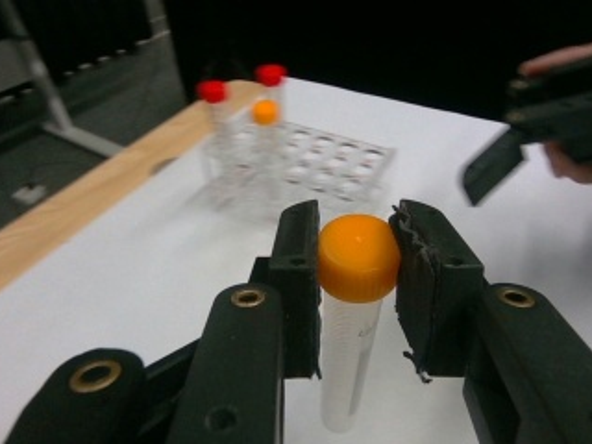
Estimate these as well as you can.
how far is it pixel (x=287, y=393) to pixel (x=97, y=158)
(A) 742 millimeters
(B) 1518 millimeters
B
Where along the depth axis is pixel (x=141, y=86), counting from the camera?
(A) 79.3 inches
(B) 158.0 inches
A
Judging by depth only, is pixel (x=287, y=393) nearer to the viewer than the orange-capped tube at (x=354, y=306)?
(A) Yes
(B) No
B
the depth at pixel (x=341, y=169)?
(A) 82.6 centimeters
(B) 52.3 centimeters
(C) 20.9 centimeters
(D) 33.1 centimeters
D
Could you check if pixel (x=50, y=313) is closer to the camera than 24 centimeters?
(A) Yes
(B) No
B
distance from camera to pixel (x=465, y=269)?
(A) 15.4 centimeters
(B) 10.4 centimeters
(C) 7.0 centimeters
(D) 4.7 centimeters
C
